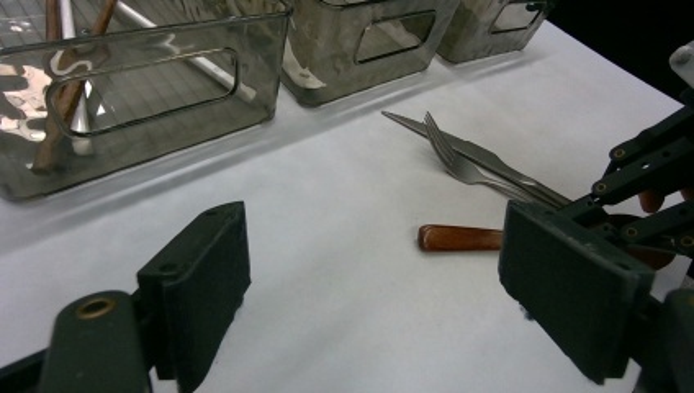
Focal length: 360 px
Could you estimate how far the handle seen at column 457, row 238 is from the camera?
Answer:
about 21 centimetres
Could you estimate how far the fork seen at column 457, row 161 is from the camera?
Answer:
about 27 centimetres
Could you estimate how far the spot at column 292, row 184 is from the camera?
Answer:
about 22 centimetres
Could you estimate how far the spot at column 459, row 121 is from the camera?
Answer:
about 30 centimetres
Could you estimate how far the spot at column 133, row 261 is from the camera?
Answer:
about 16 centimetres
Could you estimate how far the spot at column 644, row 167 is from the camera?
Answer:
about 20 centimetres
